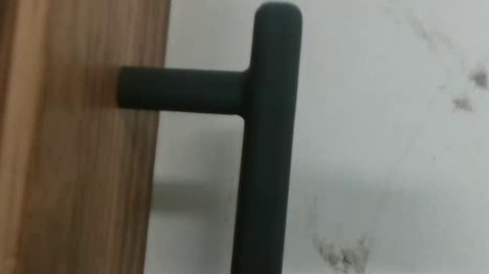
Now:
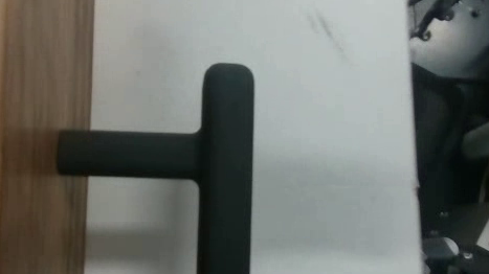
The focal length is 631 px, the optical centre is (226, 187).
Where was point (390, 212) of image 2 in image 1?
out of view
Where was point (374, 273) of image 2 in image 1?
out of view
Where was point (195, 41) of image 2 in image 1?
out of view
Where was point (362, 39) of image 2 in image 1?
out of view
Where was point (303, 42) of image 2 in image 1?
out of view
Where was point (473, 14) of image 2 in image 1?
out of view
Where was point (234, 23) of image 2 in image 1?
out of view
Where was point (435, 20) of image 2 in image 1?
out of view
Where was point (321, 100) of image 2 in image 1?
out of view
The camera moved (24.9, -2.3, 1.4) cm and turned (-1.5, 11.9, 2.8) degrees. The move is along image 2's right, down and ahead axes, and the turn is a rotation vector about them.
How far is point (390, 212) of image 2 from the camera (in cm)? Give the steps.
Match in image 1: out of view, so can't triangulate
Depth ≈ 25.9 cm
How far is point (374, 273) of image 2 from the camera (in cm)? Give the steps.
Match in image 1: out of view, so can't triangulate
Depth ≈ 25.6 cm
